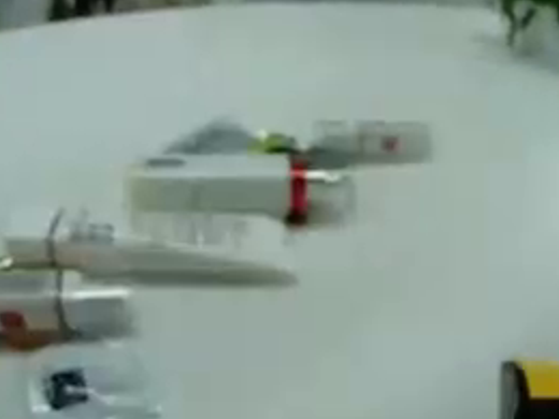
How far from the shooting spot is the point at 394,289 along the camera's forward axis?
0.960ft

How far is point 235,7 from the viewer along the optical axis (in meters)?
1.078

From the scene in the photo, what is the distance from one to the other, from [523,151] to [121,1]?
125.68 inches

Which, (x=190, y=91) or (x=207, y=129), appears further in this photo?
(x=190, y=91)

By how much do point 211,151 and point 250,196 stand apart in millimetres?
112

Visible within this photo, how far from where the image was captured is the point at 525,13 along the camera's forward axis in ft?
2.865

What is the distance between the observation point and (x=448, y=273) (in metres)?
0.306

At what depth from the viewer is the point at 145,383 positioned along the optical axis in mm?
218

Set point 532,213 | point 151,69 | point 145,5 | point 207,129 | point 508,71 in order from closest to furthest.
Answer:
point 532,213 → point 207,129 → point 151,69 → point 508,71 → point 145,5

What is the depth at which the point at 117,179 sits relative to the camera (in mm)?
376

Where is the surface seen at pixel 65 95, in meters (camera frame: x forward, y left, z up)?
(0.536, 0.276, 0.145)

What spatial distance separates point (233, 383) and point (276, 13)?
0.989 meters

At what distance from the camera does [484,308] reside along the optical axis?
279 millimetres

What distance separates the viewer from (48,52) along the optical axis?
2.331 feet

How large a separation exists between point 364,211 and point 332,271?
3.14 inches

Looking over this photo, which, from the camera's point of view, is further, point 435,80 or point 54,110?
point 435,80

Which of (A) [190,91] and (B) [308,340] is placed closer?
(B) [308,340]

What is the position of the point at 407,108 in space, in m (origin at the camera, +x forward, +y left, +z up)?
(0.561, -0.165, 0.125)

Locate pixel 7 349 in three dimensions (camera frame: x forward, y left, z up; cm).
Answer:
(21.9, 15.0, -8.4)

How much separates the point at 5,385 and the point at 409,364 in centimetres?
21.9

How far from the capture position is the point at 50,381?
0.206m

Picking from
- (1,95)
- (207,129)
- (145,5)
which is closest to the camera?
(207,129)

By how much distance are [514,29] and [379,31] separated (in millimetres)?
334
